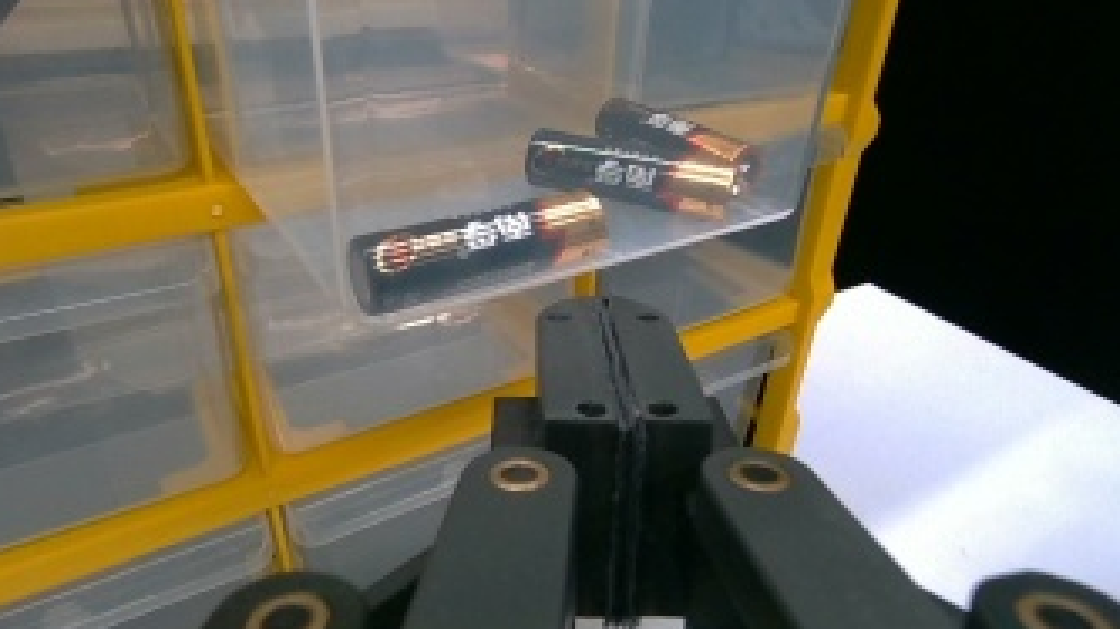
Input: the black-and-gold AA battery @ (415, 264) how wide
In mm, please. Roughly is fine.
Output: approx. 13 millimetres
